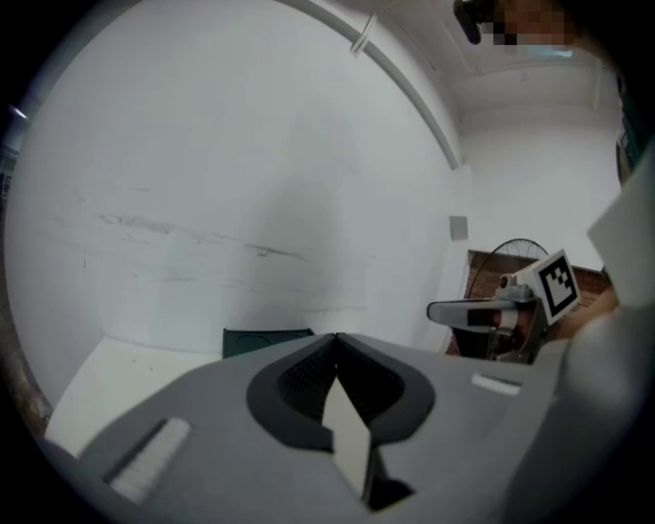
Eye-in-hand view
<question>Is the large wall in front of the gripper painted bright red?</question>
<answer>No, the wall is white.</answer>
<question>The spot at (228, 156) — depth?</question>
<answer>Around 250 mm.</answer>
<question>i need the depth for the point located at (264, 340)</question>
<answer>Maybe 327 mm.</answer>
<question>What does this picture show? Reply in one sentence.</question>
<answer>A fisheye view from a gripper with dark jaws holding a thin pale object in front of a scuffed white wall, with another device bearing a black-and-white square marker on the right and part of a person at the top right.</answer>
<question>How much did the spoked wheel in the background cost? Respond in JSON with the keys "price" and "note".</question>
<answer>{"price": null, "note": "The photo doesn't show what the wheel cost, so I can't tell."}</answer>
